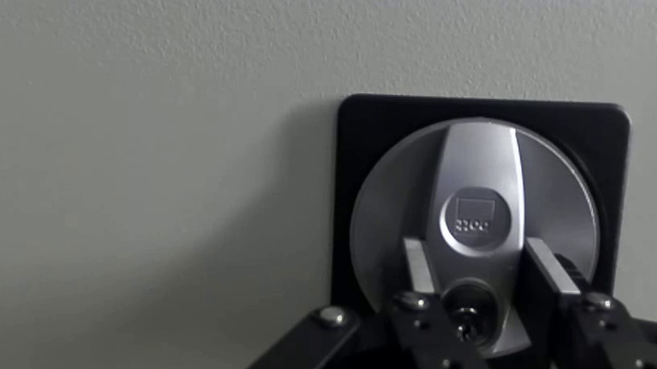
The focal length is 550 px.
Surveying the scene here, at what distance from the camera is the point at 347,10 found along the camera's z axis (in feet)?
0.657

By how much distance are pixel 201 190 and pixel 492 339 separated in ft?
0.397

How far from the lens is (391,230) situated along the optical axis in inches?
7.11

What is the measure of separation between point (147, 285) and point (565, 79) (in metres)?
0.177

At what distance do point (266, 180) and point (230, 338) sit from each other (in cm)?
6.5

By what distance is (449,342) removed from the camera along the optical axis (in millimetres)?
105

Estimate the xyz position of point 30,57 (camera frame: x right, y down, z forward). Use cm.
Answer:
(-11.5, -4.9, 22.3)

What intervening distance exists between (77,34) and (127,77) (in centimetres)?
2.5

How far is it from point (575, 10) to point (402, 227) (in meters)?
0.098

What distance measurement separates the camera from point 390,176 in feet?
0.589

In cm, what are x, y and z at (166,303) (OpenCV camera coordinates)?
(-6.4, 4.8, 22.2)

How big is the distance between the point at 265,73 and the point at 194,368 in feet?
0.393

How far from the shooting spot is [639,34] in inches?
7.38

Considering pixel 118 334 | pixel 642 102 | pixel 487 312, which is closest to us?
pixel 487 312

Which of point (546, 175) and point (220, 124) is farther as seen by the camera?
point (220, 124)

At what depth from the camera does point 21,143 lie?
0.745ft

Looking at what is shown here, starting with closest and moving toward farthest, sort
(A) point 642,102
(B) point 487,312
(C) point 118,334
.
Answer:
(B) point 487,312 → (A) point 642,102 → (C) point 118,334

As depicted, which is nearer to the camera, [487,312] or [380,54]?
[487,312]

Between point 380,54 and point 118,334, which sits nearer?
point 380,54

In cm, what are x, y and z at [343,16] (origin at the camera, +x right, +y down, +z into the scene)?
(0.6, -6.1, 20.1)

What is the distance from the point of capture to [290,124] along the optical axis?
20.8cm

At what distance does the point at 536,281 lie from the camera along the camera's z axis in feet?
0.479

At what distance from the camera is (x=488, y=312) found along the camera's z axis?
161 millimetres
